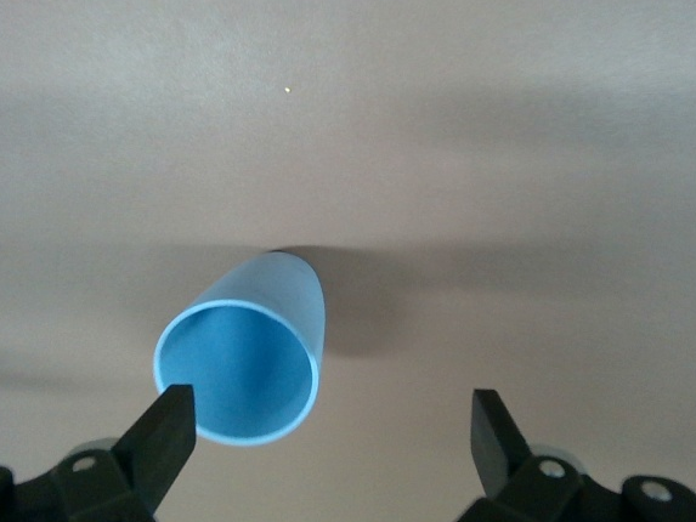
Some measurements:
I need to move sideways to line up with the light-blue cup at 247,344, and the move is 64mm left.
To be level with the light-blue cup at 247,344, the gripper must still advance 135mm.
